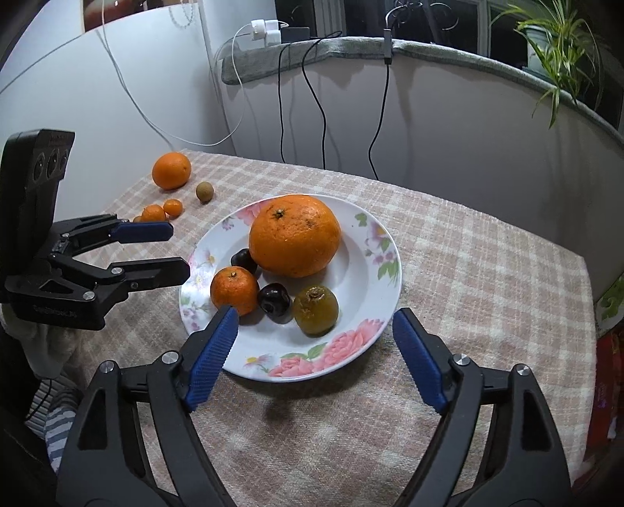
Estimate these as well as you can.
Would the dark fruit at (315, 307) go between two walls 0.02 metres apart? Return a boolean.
False
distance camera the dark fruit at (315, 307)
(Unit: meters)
The dark fruit at (315, 307) sits about 0.156 metres away.
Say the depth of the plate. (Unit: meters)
0.190 metres, roughly.
